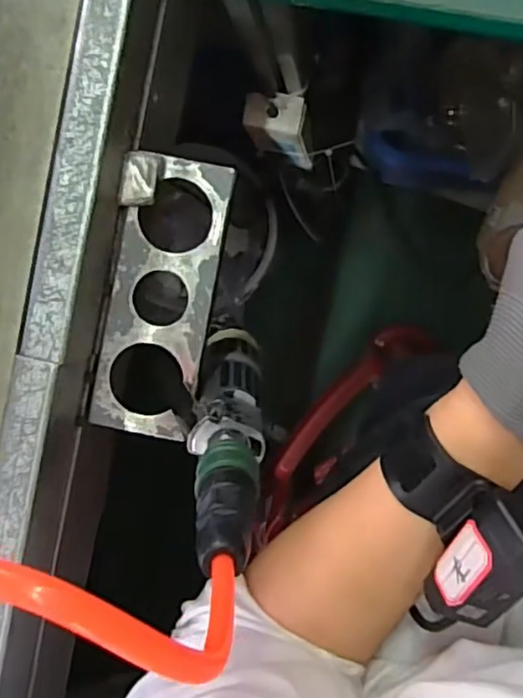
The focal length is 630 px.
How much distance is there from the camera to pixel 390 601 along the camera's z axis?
334mm

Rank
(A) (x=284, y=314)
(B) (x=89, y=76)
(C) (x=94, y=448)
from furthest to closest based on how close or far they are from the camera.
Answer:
(A) (x=284, y=314) > (C) (x=94, y=448) > (B) (x=89, y=76)

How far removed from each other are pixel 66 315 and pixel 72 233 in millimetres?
41

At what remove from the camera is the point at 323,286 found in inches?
40.37

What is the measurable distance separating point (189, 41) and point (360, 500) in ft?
0.968

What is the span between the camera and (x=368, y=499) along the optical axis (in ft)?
1.054

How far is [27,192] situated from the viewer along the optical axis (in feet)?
1.056

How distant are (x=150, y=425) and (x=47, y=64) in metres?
0.193

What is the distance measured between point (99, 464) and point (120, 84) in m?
0.231

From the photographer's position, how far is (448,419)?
291mm

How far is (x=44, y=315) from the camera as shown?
1.050 feet

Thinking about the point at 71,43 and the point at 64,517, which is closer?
the point at 71,43

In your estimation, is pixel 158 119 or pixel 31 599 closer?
pixel 31 599

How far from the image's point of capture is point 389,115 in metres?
0.716

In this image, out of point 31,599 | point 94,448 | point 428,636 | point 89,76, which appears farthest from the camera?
point 94,448

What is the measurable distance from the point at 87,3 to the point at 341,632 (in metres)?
0.341

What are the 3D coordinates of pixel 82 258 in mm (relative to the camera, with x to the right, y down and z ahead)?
(-89, -45, 317)

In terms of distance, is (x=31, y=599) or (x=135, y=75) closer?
(x=31, y=599)

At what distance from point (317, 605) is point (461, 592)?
0.265 feet

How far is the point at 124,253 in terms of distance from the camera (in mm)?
348

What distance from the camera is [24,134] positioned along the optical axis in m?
0.318

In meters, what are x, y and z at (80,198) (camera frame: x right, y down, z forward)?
(-0.088, -0.073, 0.310)

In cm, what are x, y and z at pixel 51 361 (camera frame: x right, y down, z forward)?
(-10.5, 0.6, 32.0)
